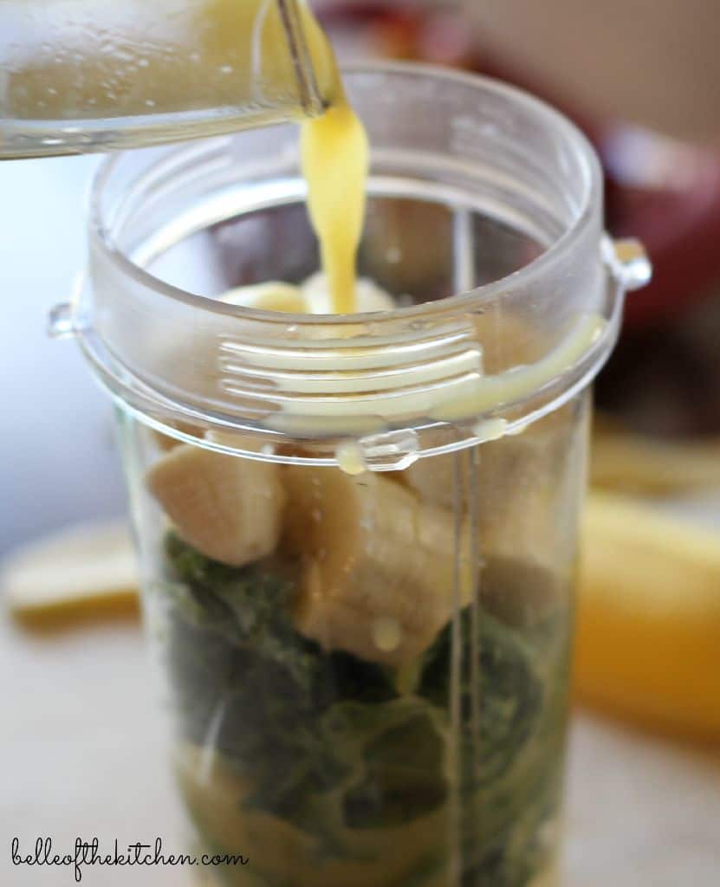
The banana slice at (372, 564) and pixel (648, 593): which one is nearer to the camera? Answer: The banana slice at (372, 564)
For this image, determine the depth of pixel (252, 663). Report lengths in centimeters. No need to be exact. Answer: 34 cm
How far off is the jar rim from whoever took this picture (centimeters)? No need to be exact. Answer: 30 cm
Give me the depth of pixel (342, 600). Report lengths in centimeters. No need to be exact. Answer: 32 cm
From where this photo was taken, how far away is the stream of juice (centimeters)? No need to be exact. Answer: 34 cm
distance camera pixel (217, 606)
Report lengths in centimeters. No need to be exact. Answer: 33 cm
